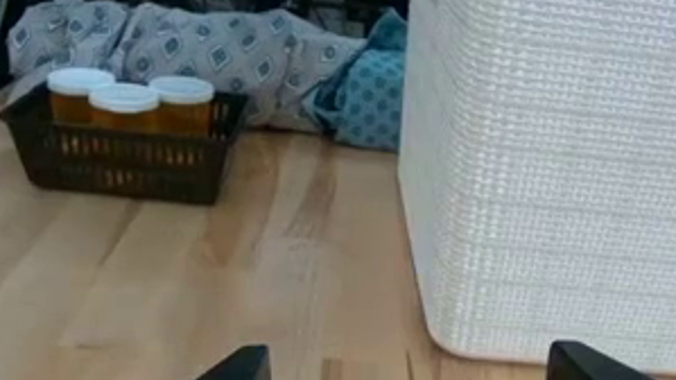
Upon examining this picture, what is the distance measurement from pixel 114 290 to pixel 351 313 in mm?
134

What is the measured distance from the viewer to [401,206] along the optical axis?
559 mm

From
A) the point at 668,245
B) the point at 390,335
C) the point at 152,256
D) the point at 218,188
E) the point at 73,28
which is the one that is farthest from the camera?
the point at 73,28

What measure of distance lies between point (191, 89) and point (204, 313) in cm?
19.5

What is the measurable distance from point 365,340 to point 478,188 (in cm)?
11.4

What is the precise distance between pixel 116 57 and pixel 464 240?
38.2 cm

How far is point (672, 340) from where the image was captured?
1.225 feet

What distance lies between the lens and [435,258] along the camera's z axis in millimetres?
367

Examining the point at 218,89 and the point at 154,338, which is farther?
the point at 218,89

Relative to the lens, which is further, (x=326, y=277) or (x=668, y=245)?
(x=326, y=277)

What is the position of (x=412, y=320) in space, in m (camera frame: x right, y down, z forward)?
(0.043, 0.075, 0.415)

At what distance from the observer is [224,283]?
429mm

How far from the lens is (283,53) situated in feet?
2.055

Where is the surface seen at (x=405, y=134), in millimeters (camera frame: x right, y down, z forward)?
(49, -38, 532)

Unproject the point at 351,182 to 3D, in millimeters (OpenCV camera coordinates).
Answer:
(11, -5, 590)

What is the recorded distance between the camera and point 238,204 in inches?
20.76

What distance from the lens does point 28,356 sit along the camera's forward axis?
348 millimetres

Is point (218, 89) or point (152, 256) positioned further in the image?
point (218, 89)

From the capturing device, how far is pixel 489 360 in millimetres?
388

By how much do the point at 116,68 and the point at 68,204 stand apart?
15.4 cm

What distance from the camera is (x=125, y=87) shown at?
0.518 metres

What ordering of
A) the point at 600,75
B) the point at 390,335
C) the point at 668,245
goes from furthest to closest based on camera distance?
the point at 390,335
the point at 668,245
the point at 600,75

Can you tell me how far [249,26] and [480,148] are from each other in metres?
0.364
